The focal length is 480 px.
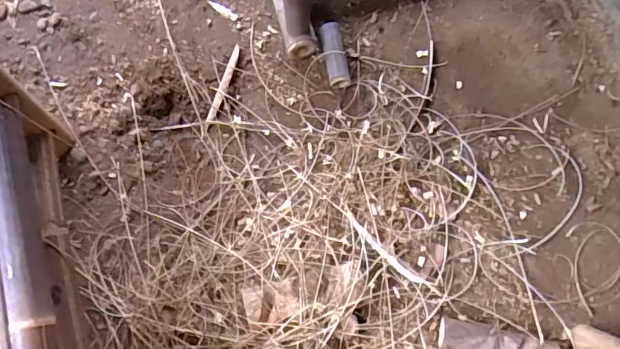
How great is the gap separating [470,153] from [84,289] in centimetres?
102.8

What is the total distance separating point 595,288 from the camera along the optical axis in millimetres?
1181

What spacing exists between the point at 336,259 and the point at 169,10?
845mm

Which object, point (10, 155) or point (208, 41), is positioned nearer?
point (10, 155)

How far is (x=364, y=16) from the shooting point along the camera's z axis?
139.2 centimetres

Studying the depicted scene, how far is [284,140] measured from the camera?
127.8 cm

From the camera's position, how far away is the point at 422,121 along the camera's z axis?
1305mm

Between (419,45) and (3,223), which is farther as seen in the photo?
(419,45)

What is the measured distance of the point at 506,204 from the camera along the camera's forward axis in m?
1.250

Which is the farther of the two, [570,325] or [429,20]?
[429,20]

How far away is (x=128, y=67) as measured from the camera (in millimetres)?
1322

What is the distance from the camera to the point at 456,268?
1196 mm

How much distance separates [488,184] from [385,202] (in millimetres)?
280

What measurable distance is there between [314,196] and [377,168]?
0.187m

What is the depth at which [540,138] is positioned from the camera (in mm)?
1280

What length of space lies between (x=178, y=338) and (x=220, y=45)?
2.576 feet

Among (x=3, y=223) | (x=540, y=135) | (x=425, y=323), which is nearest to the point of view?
(x=3, y=223)

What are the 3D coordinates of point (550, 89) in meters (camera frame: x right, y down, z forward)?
(0.661, -0.235, 1.316)

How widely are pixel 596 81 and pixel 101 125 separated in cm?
135.0

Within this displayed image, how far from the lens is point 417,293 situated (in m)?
1.167

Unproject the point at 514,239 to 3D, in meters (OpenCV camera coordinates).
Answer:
(0.516, 0.163, 1.205)

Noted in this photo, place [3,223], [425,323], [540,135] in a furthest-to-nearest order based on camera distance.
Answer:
[540,135] > [425,323] > [3,223]

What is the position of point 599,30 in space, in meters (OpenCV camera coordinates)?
(0.811, -0.403, 1.342)
